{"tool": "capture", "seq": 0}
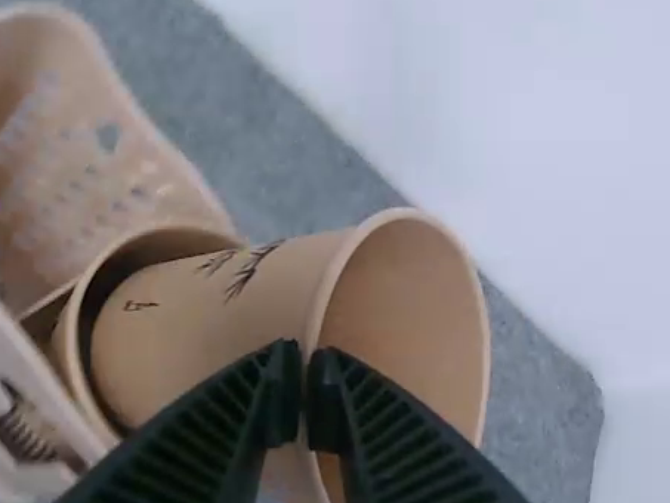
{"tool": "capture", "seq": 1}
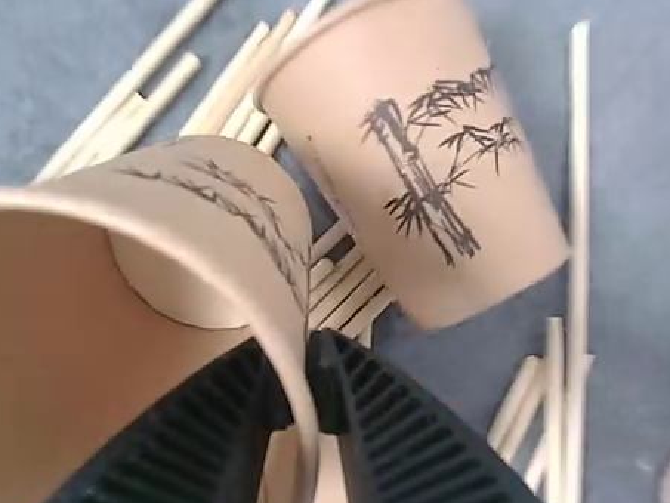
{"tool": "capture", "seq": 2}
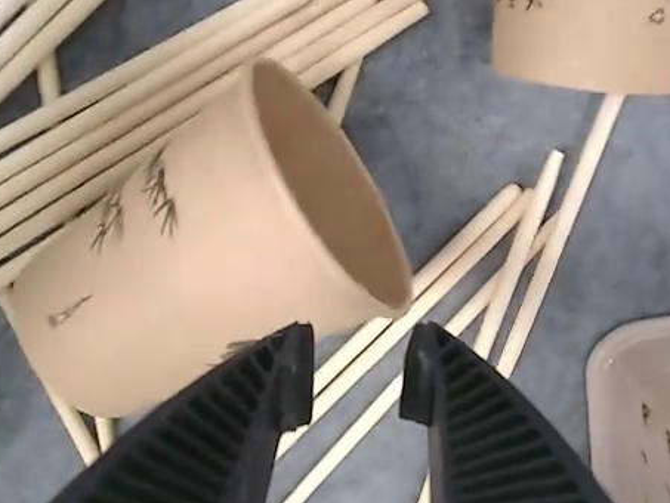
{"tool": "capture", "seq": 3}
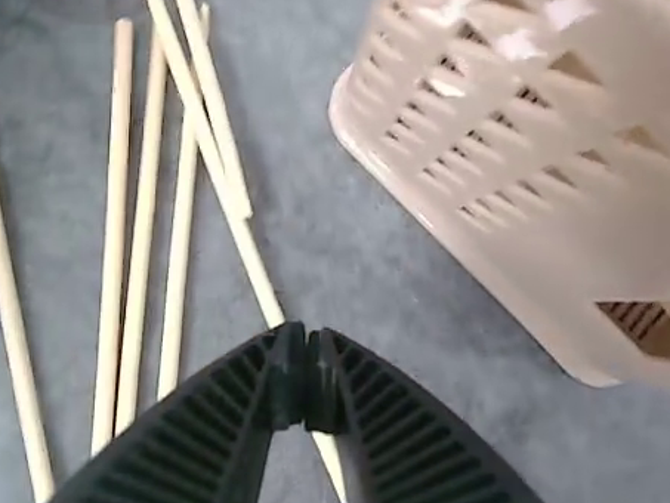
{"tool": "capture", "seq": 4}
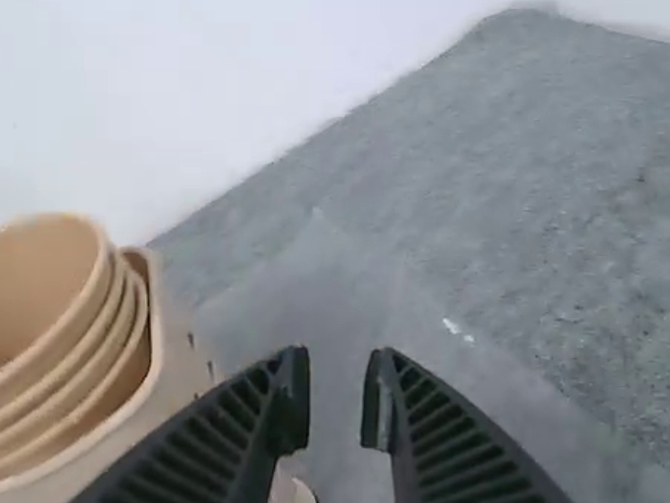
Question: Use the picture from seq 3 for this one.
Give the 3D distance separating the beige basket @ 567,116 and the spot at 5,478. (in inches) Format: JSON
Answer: {"result_in": 7.8}

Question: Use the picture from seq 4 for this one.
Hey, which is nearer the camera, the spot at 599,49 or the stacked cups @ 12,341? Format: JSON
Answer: {"result": "stacked cups @ 12,341"}

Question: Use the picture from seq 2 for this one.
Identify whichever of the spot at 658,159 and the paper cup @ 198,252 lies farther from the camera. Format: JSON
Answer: {"result": "spot at 658,159"}

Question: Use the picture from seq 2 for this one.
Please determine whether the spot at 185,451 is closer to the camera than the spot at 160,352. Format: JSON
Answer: {"result": true}

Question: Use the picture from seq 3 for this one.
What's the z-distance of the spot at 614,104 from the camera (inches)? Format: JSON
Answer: {"result_in": 4.0}

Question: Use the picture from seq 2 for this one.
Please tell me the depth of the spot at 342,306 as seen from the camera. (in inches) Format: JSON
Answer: {"result_in": 6.0}

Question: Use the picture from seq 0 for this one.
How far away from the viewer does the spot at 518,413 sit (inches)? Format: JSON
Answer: {"result_in": 22.3}

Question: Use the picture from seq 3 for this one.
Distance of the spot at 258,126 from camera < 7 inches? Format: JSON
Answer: {"result": false}

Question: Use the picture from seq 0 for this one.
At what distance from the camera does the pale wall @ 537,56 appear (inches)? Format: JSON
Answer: {"result_in": 16.4}

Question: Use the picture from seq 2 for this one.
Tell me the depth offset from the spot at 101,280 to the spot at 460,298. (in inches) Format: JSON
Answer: {"result_in": 2.5}

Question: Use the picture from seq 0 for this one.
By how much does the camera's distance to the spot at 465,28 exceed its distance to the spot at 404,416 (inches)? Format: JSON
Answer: {"result_in": 12.3}

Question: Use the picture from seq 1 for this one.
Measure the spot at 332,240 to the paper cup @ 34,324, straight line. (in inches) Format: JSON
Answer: {"result_in": 4.4}

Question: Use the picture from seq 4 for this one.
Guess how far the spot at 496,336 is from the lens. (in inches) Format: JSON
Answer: {"result_in": 13.7}

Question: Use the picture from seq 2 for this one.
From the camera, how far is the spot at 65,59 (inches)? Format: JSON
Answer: {"result_in": 7.9}

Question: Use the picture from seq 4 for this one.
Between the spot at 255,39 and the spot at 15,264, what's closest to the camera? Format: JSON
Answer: {"result": "spot at 15,264"}

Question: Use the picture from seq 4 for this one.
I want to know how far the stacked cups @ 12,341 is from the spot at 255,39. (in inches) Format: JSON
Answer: {"result_in": 13.5}

